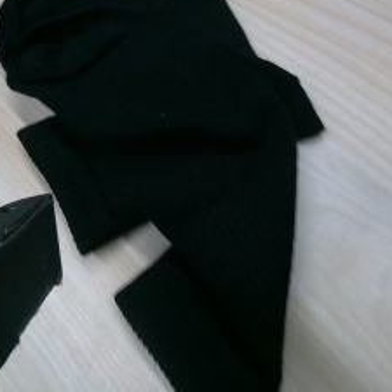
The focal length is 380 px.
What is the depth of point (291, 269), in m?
0.159
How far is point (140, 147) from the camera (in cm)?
18.0
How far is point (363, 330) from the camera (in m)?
0.148
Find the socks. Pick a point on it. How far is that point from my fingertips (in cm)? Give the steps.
Where the fingertips would meet: at (238, 204), depth ~ 11.2 cm
Socks: at (171, 122), depth ~ 17.9 cm
Forward = object depth - fingertip depth = 17.9 - 11.2 = 6.7 cm
Right of the fingertips ~ -2.6 cm
Down from the fingertips ~ -3.5 cm
Total distance = sqrt(forward**2 + right**2 + down**2) = sqrt(6.7**2 + (-2.6)**2 + (-3.5)**2) = 8.0 cm
